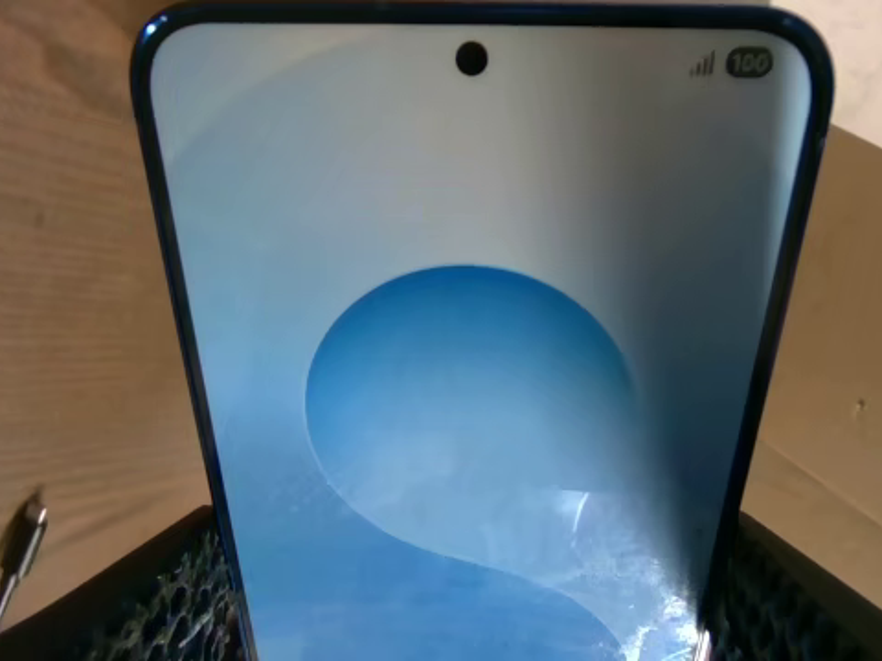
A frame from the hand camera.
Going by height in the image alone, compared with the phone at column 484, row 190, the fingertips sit lower.
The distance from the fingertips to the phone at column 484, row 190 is 2.2 inches.
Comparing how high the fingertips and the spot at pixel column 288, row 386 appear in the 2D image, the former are lower.
